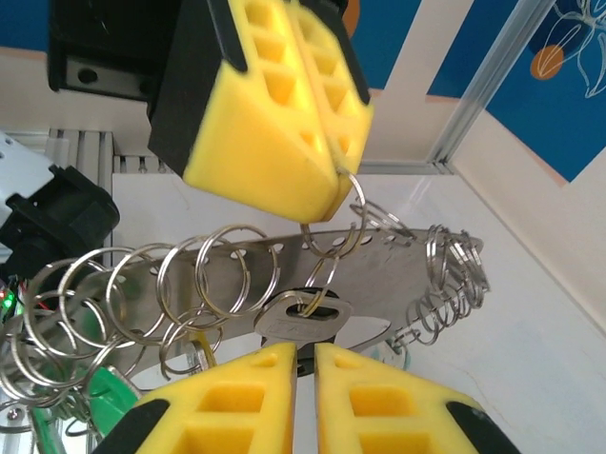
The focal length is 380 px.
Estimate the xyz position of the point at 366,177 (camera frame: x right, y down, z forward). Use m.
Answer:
(0.125, -0.097, 0.737)

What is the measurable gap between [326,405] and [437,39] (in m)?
0.773

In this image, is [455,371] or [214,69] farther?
[455,371]

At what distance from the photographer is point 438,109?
2.715 ft

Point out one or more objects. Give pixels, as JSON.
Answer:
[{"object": "keyring", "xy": [333, 235]}, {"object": "key", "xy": [305, 321]}]

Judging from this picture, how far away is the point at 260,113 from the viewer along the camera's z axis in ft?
0.268

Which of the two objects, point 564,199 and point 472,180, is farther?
point 472,180

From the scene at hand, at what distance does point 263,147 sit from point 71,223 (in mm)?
298

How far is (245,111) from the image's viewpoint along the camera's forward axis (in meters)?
0.082

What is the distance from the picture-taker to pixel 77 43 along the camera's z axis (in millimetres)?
112

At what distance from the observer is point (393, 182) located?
753 mm

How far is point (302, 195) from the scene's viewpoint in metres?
0.090

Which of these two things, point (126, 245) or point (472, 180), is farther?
point (472, 180)

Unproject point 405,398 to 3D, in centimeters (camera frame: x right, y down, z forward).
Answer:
(1.9, 3.2, 6.9)

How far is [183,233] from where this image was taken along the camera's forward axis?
513 mm

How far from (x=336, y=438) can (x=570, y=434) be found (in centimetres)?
56.0

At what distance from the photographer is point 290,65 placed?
0.312 feet

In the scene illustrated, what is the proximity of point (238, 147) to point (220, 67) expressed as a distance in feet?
0.058
